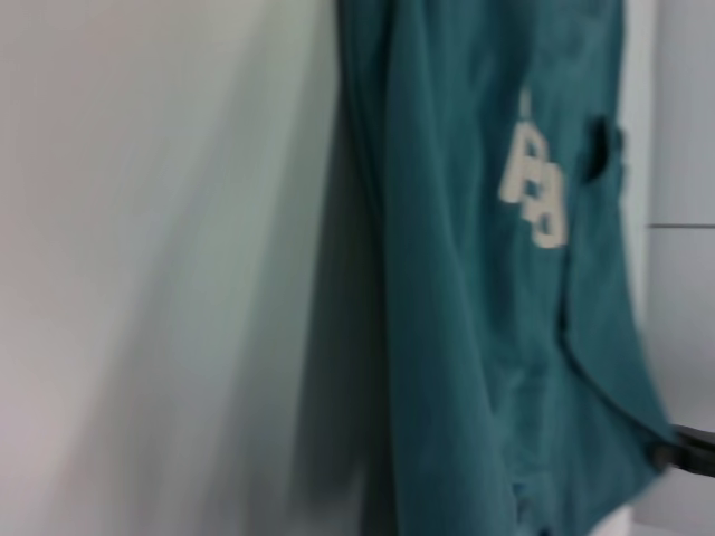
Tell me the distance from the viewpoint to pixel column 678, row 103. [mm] Roughly 926 mm.
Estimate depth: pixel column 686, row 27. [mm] Roughly 935 mm.
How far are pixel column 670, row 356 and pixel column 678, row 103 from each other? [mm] Roughly 341 mm.
